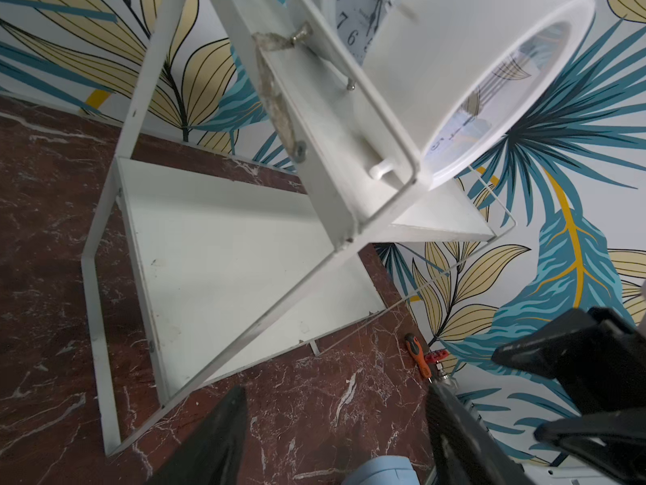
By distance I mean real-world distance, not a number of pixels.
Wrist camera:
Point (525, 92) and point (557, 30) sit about 34 mm from each other.
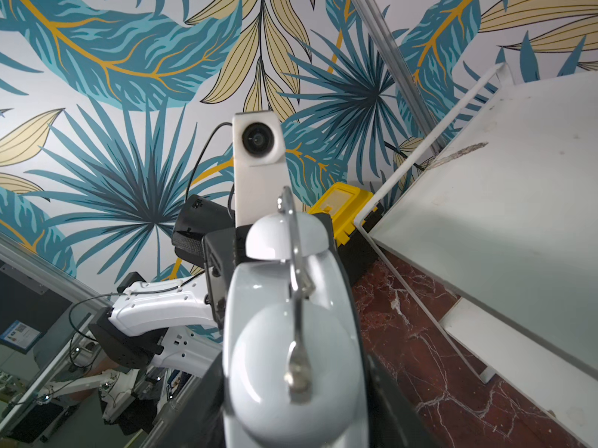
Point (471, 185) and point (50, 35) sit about 763 mm from each other.
